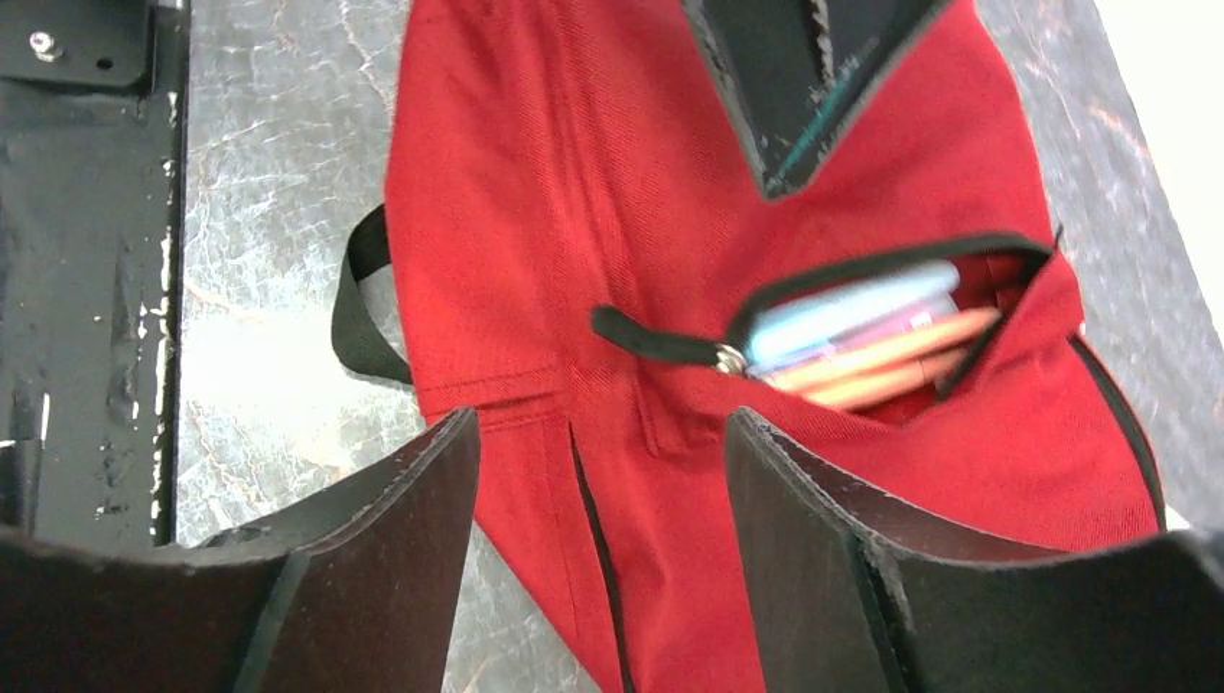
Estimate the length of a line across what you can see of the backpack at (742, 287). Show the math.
Real size: about 29.9 cm
Opposite edges: (422, 408), (1038, 176)
Apparent size = sqrt((1038 - 422)^2 + (408 - 176)^2) = 658 px
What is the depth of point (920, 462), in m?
0.294
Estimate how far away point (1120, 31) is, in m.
0.557
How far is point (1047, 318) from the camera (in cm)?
28.5
